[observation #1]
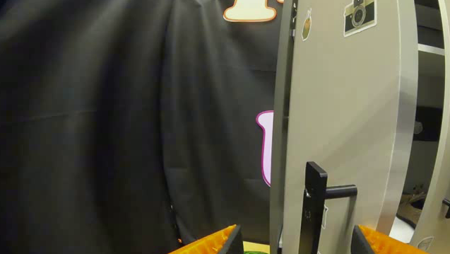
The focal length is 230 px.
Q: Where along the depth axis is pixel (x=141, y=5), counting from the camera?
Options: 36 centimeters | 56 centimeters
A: 56 centimeters
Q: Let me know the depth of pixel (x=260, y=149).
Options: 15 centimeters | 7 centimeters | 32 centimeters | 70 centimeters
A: 70 centimeters
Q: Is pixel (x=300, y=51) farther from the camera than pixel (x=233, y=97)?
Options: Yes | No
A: No
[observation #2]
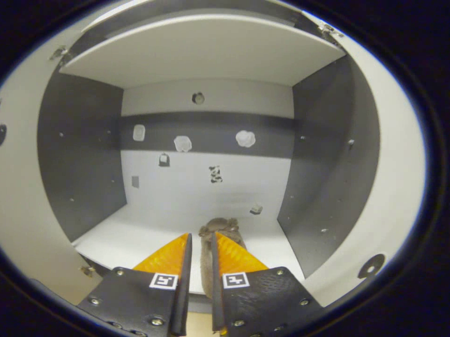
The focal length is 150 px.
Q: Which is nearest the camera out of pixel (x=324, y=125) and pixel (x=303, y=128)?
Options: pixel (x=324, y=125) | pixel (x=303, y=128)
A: pixel (x=324, y=125)
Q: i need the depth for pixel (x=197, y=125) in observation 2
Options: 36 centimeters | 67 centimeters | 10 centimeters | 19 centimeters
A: 36 centimeters
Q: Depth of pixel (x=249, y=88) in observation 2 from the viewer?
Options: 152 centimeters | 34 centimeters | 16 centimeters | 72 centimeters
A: 34 centimeters
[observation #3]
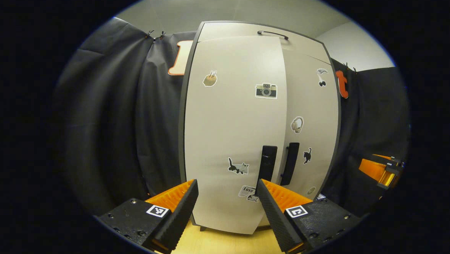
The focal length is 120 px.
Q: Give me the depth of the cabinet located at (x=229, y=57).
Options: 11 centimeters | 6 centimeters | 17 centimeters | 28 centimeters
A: 28 centimeters
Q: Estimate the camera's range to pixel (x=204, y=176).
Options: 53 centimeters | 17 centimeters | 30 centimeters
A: 30 centimeters
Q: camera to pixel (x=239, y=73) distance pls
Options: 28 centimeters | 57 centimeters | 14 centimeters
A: 28 centimeters
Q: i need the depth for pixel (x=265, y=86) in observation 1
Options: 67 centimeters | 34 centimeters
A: 67 centimeters
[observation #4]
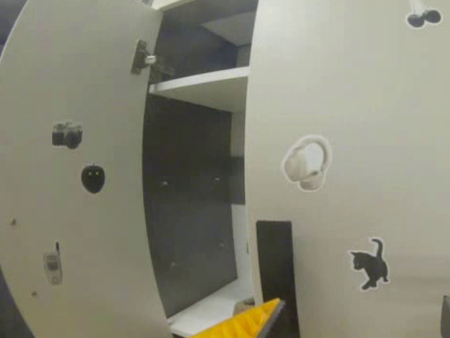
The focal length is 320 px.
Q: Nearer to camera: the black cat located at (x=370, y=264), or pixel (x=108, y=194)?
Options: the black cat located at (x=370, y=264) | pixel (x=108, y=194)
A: the black cat located at (x=370, y=264)
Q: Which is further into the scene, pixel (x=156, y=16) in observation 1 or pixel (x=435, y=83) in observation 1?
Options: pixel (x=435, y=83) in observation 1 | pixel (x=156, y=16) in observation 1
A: pixel (x=156, y=16) in observation 1
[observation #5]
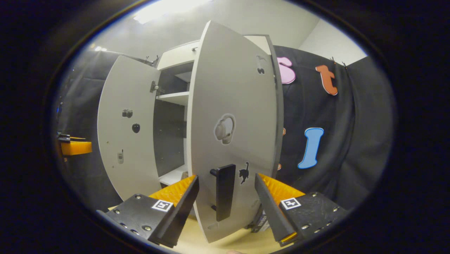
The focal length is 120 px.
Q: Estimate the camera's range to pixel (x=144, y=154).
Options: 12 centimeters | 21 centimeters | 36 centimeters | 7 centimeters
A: 36 centimeters
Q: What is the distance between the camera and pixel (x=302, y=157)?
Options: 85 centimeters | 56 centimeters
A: 56 centimeters
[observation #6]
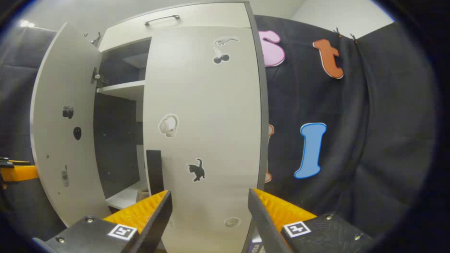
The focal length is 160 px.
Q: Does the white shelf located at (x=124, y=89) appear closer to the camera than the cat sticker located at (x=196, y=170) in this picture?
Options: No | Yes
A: No
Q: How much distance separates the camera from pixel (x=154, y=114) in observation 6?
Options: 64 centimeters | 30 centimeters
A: 30 centimeters
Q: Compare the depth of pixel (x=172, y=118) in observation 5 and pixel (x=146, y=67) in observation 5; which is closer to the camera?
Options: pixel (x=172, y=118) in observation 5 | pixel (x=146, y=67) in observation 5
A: pixel (x=146, y=67) in observation 5
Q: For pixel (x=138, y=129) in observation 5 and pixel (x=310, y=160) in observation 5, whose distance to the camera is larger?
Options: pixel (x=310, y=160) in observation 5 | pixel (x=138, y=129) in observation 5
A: pixel (x=310, y=160) in observation 5
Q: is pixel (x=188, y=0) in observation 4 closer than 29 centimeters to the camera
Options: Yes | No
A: No
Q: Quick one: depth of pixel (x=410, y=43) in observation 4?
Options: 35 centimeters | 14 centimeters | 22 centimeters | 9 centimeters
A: 22 centimeters
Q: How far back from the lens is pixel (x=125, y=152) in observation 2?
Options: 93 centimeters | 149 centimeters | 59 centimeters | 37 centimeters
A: 37 centimeters
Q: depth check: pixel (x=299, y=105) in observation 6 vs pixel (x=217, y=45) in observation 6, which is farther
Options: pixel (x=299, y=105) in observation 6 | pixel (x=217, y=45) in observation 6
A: pixel (x=299, y=105) in observation 6
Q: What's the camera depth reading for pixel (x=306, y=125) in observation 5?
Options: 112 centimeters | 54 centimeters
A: 54 centimeters
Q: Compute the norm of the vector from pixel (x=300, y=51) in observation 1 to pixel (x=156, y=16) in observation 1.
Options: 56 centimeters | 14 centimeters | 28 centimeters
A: 56 centimeters
